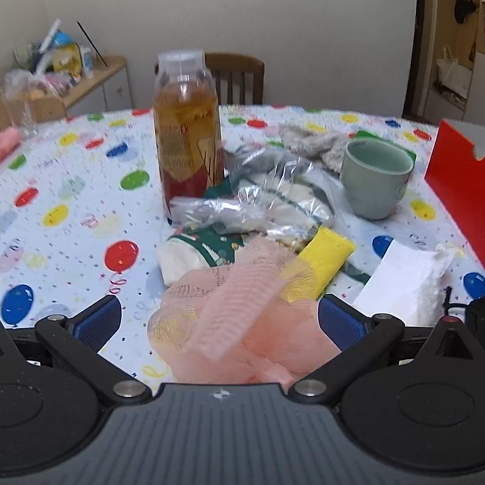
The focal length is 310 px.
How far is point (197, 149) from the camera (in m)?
0.281
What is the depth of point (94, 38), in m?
1.036
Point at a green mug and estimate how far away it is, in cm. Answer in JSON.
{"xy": [376, 180], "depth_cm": 29.4}
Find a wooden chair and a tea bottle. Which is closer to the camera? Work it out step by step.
Wooden chair: pixel (237, 62), depth ~ 106.4 cm
Tea bottle: pixel (186, 130), depth ~ 26.8 cm
Compare the depths: 26.8 < 106.4
Closer: tea bottle
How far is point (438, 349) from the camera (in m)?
0.063
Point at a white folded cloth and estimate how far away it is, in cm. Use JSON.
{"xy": [405, 279], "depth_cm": 25.7}
